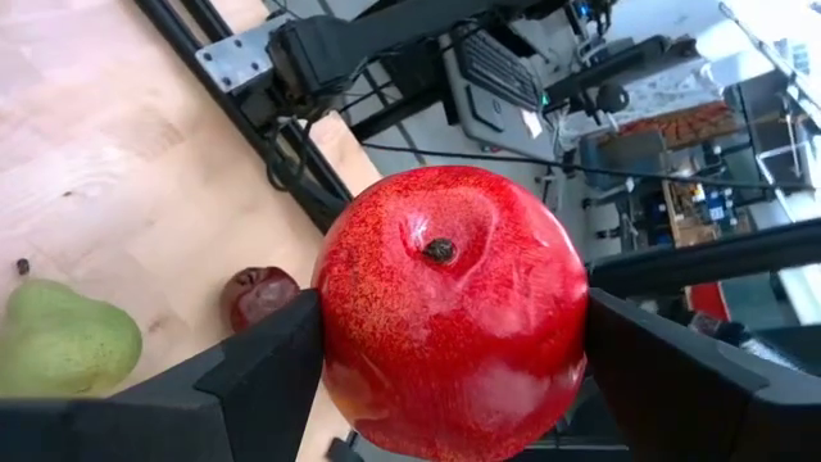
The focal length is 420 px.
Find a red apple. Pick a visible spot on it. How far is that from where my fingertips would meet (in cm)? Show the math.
Where the fingertips would meet: pixel (452, 307), depth ≈ 11.0 cm
Red apple: pixel (452, 308), depth ≈ 8.6 cm
Ahead = object depth - fingertip depth = 8.6 - 11.0 = -2.4 cm
Right of the fingertips ≈ -0.2 cm
Down from the fingertips ≈ -0.4 cm
Total distance = √(ahead² + right² + down²) = √((-2.4)² + (-0.2)² + (-0.4)²) = 2.4 cm
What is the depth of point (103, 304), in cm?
28.9
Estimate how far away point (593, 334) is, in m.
0.096
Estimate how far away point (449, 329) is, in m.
0.085
